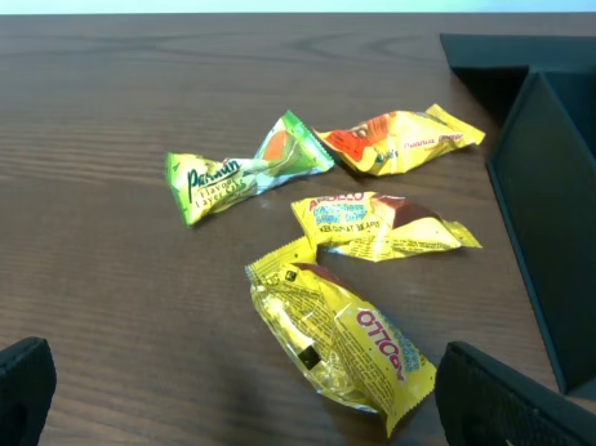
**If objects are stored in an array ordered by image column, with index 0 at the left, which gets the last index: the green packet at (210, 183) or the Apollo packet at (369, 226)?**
the Apollo packet

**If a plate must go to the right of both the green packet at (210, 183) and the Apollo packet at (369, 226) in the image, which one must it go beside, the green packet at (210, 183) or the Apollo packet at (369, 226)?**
the Apollo packet

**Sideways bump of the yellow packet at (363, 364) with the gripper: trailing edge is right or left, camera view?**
left

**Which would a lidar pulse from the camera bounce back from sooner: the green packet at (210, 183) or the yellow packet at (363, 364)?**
the yellow packet

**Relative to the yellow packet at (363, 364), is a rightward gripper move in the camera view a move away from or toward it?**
toward

